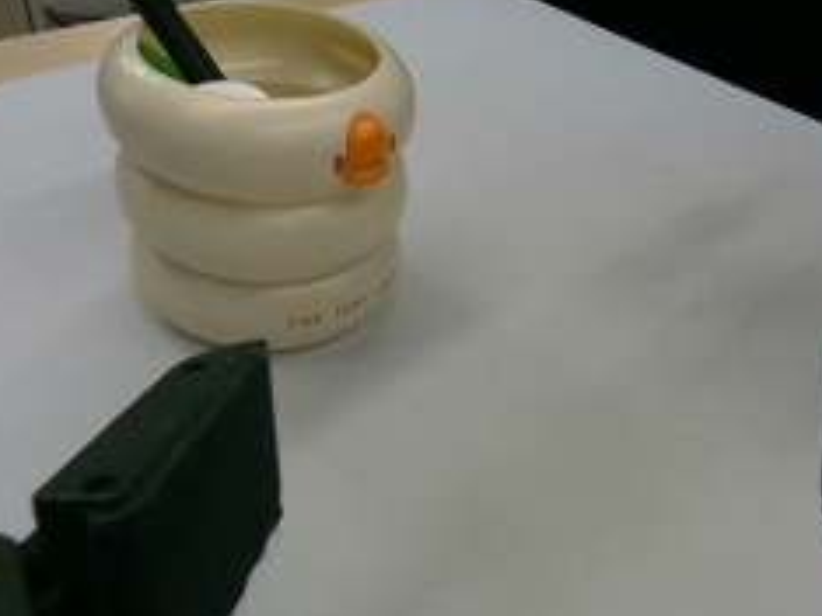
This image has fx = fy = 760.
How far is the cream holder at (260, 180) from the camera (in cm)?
24.9
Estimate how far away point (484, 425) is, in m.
0.272
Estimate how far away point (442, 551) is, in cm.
23.1
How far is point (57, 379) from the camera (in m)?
0.256
